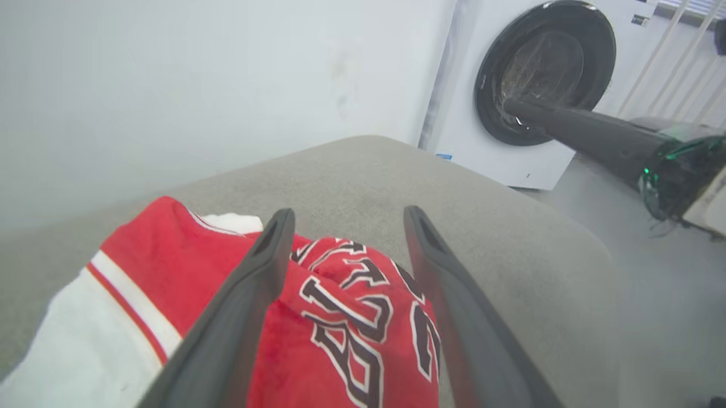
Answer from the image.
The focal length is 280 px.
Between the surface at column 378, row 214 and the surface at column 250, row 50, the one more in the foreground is the surface at column 378, row 214.
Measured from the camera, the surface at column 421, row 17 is 80.5 cm away.
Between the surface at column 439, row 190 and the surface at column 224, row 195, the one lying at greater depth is the surface at column 439, row 190.
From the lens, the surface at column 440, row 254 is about 7.8 cm away.
